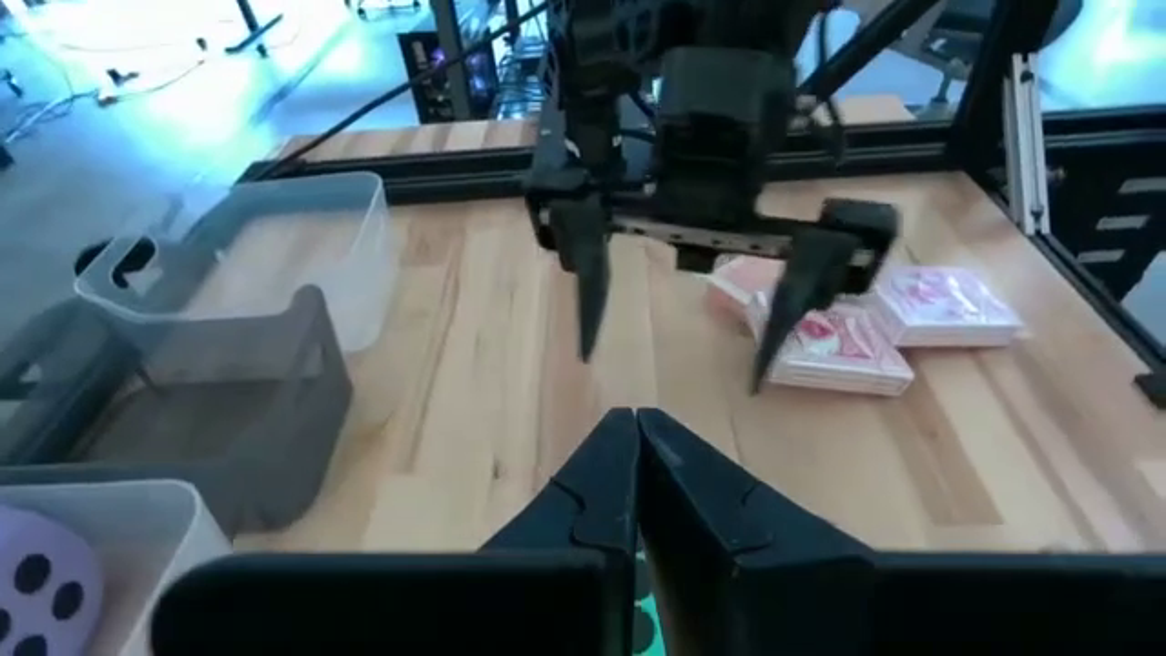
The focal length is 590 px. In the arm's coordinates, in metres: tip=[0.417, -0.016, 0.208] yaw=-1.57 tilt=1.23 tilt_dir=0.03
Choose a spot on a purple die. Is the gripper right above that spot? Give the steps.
Purple die: pixel (50, 571)
Going straight down, the gripper lands: below the image
Gap right in the image ~ -0.283 m
Gap up in the image ~ 0.069 m
Image right, in the arm's axes = (cos(yaw), sin(yaw)) = (cos(-1.57), sin(-1.57)) = (0.001, -1.000)
Image up, in the arm's axes = (-sin(yaw), cos(yaw)) = (1.000, 0.001)
Move = gap right * image right + gap up * image up = -0.283 * (0.001, -1.000) + 0.069 * (1.000, 0.001) = (0.069, 0.283) m
Goal = tip + move = (0.417, -0.016) + (0.069, 0.283) = (0.486, 0.267) m
Length of the move = sqrt(0.069**2 + 0.283**2) = 0.291 m
Lined up (within 0.02 m)? 0.291 >= 0.02, so no
